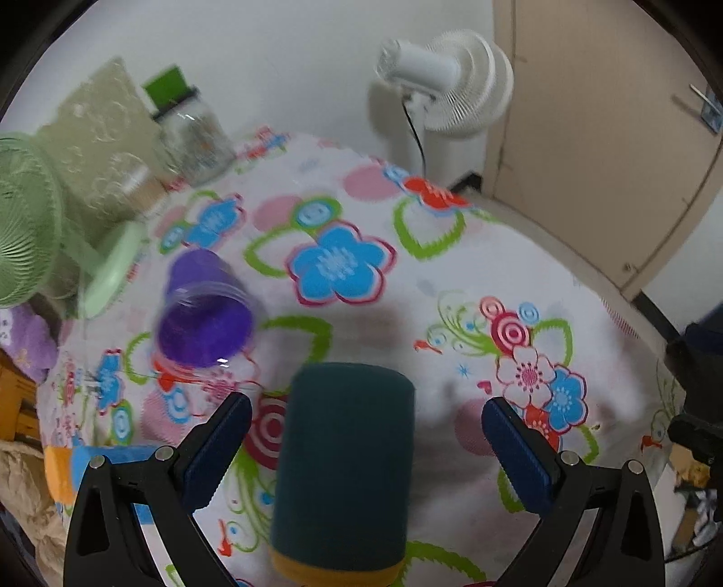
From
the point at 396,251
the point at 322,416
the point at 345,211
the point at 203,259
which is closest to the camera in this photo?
the point at 322,416

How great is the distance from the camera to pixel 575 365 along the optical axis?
14.6cm

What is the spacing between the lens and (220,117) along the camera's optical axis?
1.153ft

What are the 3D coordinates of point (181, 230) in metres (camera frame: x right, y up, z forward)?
(-0.225, 0.105, 0.278)

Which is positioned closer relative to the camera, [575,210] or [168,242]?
[168,242]

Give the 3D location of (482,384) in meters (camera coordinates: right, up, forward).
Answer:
(0.071, -0.041, 0.155)

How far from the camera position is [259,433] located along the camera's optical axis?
0.532ft

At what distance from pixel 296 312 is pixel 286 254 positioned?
0.059m

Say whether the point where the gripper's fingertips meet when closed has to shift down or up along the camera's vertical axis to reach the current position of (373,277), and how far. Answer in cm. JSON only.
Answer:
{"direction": "up", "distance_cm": 6.2}

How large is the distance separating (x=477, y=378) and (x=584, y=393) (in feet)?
0.264

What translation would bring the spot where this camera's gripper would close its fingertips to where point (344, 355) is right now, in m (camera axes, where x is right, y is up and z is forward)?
(-0.013, 0.009, 0.046)

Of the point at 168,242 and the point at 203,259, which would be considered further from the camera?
the point at 168,242

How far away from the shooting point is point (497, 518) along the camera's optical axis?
117mm

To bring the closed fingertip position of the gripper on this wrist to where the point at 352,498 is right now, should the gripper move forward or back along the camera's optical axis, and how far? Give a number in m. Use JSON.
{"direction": "back", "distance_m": 0.038}

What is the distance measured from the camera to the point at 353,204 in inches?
9.37

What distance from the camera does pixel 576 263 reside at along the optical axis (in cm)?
95.9

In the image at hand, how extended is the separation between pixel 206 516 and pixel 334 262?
22.0 centimetres

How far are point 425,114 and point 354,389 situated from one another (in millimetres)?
604

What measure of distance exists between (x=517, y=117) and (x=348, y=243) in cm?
104.3

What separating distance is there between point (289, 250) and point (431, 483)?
203 mm

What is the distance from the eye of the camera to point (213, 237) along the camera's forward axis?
0.838 feet

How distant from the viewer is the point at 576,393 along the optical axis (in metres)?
0.138

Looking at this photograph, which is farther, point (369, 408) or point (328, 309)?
point (328, 309)

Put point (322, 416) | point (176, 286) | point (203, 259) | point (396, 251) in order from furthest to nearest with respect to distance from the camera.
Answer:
point (396, 251) > point (203, 259) > point (176, 286) > point (322, 416)

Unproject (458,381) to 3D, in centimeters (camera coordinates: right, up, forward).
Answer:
(5.7, -4.0, 15.8)

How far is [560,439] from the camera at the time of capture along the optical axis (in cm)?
12.9

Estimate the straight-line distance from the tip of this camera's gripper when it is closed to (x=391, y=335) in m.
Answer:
0.055
